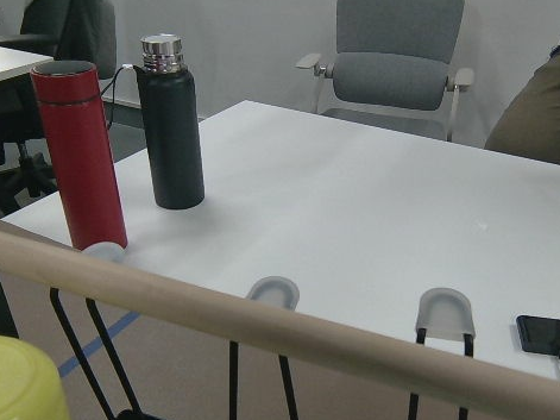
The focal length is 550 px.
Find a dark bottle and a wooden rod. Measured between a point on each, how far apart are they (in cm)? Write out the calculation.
Dark bottle: at (167, 82), depth ≈ 68.5 cm
Wooden rod: at (536, 401), depth ≈ 14.5 cm
Offset across the image ≈ 33.9 cm
Depth offset = 68.5 − 14.5 = 54.0 cm
Straight-line distance = √(offset across the image² + depth offset²) = √(33.9² + 54.0²) = 63.8 cm
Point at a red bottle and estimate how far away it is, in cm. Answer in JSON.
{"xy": [65, 85], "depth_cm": 55.5}
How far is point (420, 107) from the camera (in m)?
2.010
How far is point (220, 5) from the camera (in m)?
2.470
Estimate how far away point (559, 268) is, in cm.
68.7
